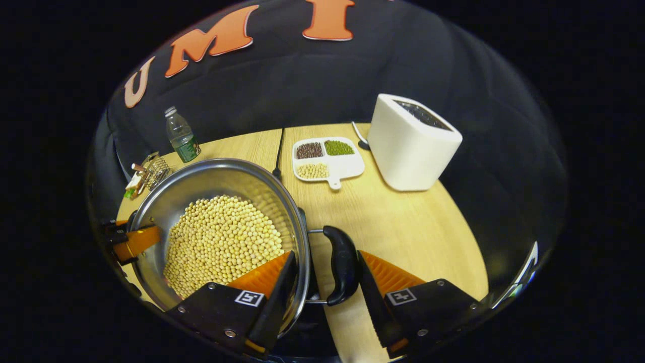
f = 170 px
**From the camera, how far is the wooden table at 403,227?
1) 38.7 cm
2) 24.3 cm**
2

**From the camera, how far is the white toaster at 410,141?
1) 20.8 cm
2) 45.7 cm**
1

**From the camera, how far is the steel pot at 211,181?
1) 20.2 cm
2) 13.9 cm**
1

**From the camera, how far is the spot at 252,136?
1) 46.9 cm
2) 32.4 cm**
1

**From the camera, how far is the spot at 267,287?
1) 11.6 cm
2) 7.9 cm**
2

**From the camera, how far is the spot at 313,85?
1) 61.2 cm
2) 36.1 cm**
2

